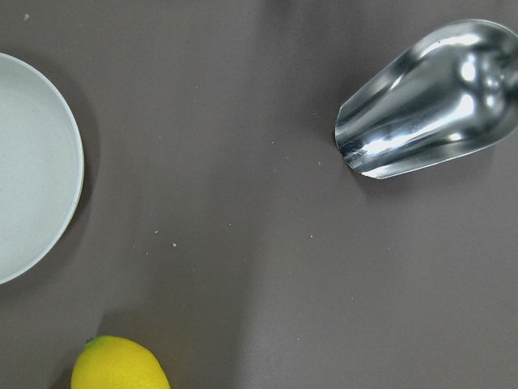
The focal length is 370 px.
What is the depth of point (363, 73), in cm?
32.4
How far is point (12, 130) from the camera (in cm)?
33.1
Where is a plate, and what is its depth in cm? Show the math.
Pixel: (42, 165)
Endpoints: (42, 74), (42, 258)
Apparent span = 258 - 74 = 184 px
Actual span ≈ 15.2 cm
Distance = focal length · actual span / apparent span = 370 · 15.2 / 184 = 30.6 cm
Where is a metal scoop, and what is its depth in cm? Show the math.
Pixel: (441, 104)
Endpoints: (412, 47), (450, 158)
Apparent span = √((450 - 412)² + (158 - 47)²) = 117 px
Actual span ≈ 9.2 cm
Distance = focal length · actual span / apparent span = 370 · 9.2 / 117 = 29.1 cm
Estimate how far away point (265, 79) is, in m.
0.327
